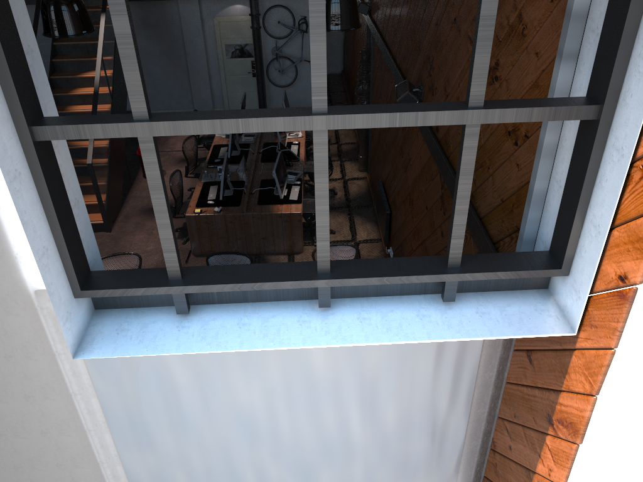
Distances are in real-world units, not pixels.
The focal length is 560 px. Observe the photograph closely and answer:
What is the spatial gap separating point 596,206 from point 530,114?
51cm

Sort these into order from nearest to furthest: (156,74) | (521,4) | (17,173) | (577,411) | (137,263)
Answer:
1. (17,173)
2. (577,411)
3. (521,4)
4. (137,263)
5. (156,74)

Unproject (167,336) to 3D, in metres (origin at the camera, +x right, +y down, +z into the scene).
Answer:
(-0.73, 0.46, 2.66)

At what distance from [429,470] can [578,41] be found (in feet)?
10.2

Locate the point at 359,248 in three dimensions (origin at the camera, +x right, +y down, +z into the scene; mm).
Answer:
(599, 124, 8776)

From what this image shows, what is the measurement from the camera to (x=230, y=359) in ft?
11.2

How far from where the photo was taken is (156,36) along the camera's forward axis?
1279cm

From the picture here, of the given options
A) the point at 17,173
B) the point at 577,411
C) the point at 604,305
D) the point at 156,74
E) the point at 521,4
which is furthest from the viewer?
the point at 156,74

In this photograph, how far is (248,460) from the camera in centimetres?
397

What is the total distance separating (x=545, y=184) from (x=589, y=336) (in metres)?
0.79

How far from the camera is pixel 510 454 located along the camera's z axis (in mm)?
3595

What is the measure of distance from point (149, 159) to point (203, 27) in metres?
11.6

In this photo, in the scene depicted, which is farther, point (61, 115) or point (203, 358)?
point (61, 115)

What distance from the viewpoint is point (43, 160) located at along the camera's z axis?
2.24m

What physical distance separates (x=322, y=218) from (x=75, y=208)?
1.19 m

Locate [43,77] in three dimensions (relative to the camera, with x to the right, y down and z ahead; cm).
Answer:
(-119, -70, 238)

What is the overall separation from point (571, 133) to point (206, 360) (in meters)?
2.38

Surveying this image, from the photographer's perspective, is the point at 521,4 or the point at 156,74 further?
the point at 156,74

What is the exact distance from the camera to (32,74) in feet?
7.49

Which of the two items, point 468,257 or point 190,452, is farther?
point 190,452

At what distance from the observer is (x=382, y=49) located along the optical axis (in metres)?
8.11

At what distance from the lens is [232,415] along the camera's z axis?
146 inches

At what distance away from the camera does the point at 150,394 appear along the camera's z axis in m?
3.55
